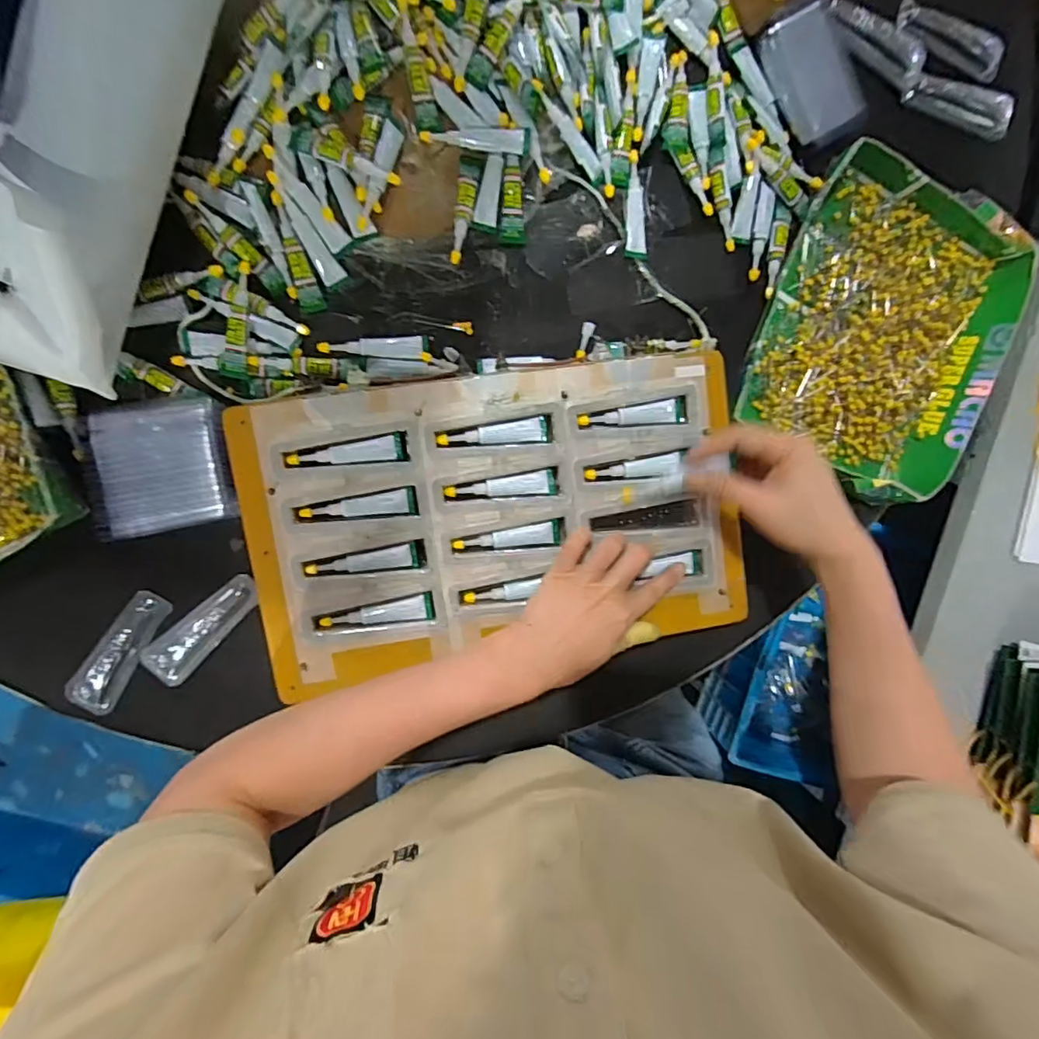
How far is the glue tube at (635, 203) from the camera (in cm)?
44.2
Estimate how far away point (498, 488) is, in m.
0.41
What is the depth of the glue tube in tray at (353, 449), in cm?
40.6
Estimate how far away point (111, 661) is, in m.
0.42
